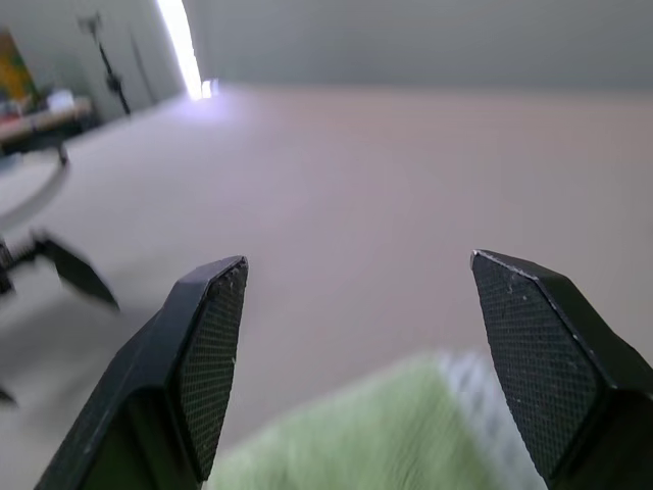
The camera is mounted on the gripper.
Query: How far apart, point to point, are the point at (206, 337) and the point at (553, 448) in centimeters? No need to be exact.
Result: 6 centimetres.
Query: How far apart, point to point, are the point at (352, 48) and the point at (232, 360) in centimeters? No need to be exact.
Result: 91 centimetres.
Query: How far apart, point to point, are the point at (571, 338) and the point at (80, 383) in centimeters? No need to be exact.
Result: 31 centimetres.
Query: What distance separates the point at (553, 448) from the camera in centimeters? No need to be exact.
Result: 7 centimetres.
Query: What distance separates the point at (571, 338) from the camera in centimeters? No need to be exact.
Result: 6 centimetres.
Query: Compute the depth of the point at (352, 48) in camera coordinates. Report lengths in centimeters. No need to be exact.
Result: 88 centimetres.
